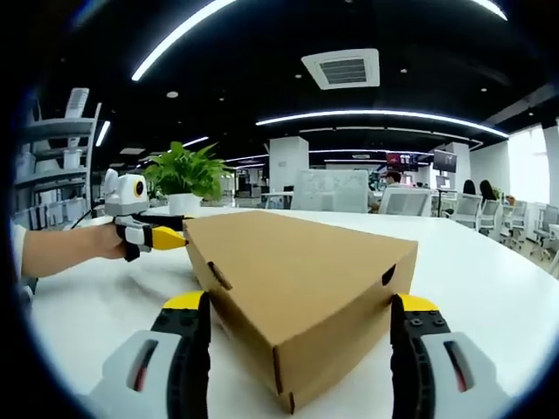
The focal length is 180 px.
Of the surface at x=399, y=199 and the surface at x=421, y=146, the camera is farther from the surface at x=421, y=146.
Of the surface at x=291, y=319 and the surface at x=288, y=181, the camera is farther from the surface at x=288, y=181.
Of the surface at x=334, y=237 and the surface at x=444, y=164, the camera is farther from the surface at x=444, y=164.
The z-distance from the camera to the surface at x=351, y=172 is 1029 mm.
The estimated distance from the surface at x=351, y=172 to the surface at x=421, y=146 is 5690 mm.
